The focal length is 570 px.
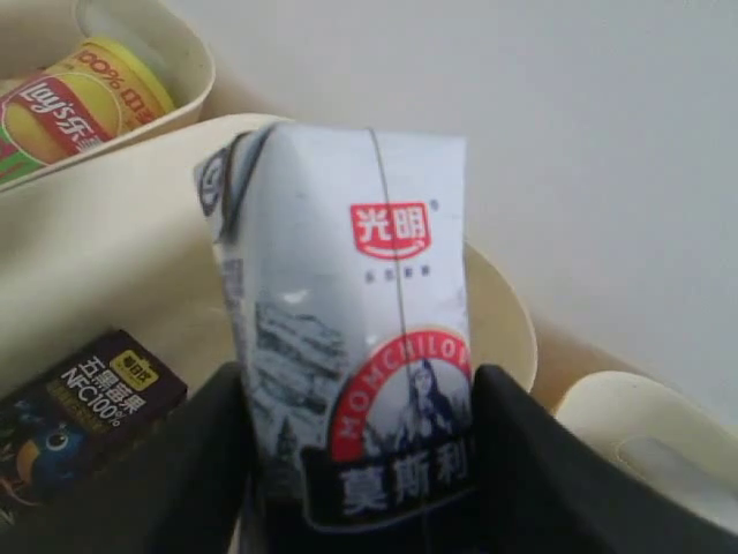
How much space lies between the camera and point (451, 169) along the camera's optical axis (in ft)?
0.333

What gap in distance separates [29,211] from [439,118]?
16.4 centimetres

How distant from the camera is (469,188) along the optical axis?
26.3 centimetres

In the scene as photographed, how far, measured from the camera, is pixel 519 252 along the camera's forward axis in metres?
0.266

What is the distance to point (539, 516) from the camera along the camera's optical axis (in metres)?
0.079

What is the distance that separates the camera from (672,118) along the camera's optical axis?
0.649ft

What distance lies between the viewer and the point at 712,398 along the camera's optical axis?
0.250m

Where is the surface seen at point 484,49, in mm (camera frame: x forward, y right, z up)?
(222, 46, 79)

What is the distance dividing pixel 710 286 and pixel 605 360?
0.061 meters

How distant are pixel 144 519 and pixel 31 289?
18.8 cm

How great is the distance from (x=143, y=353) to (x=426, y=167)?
23.8 cm

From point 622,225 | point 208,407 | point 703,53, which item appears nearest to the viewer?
point 208,407

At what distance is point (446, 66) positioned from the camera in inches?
9.24

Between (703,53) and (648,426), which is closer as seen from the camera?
(703,53)

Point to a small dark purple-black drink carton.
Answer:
(81, 411)

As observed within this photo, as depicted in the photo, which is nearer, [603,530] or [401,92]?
[603,530]

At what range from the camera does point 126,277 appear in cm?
26.6

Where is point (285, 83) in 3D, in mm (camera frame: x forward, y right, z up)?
(287, -41, 85)
